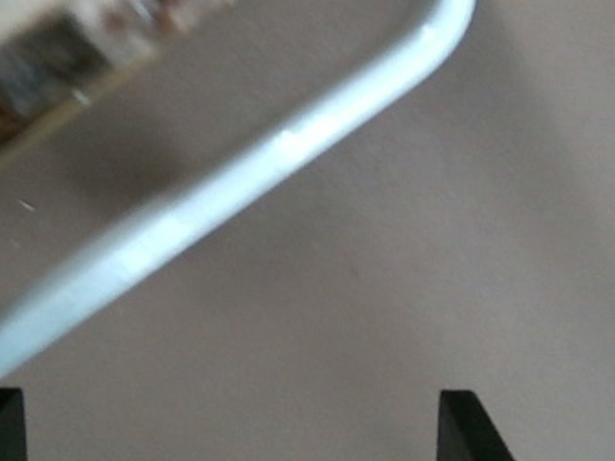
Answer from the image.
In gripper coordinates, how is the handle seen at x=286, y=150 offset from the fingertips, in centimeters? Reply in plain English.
About 1.3 centimetres right, 6.9 centimetres up and 4.5 centimetres back.
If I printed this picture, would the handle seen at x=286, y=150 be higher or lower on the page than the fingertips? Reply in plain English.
The handle seen at x=286, y=150 is higher in the picture.
